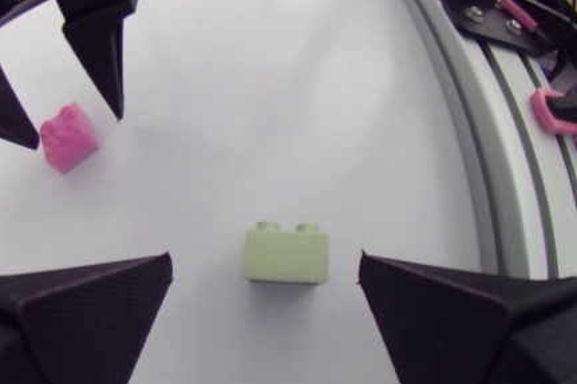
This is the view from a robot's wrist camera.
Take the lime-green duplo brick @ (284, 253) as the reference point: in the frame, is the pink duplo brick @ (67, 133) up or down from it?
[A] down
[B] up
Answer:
B
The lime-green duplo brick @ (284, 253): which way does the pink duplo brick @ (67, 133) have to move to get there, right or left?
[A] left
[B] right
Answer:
B
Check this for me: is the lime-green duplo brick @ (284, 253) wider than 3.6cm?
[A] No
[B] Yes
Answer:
A
